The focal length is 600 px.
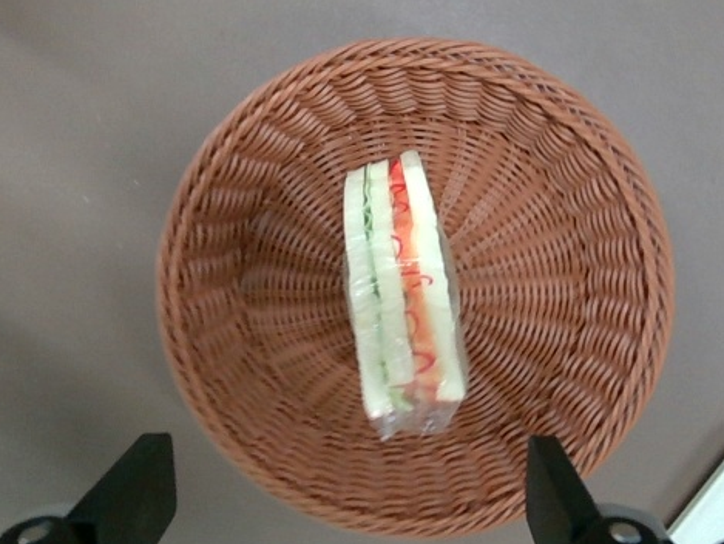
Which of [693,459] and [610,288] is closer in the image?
[610,288]

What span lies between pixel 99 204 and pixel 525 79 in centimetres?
27.9

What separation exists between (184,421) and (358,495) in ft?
0.44

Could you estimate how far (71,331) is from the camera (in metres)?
0.42

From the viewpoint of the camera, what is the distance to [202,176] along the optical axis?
13.08 inches

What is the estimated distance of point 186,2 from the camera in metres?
0.37

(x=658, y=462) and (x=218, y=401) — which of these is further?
(x=658, y=462)

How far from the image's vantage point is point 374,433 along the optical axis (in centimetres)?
40.3

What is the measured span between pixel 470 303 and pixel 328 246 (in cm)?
9.5

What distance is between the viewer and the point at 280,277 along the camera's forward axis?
0.39 metres

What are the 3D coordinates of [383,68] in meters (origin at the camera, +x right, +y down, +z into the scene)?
(0.012, -0.109, 0.317)

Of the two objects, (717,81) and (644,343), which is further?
(717,81)

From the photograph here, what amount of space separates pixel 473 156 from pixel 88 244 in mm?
257

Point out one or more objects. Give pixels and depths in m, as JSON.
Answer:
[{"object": "sandwich", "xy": [402, 299], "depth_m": 0.290}, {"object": "basket", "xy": [550, 260], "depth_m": 0.364}]

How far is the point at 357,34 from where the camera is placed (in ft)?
1.19

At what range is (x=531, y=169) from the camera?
1.170 ft

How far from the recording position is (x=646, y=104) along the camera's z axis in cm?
35.4

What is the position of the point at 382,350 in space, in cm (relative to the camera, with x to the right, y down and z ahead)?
(1.0, 3.6, 28.1)
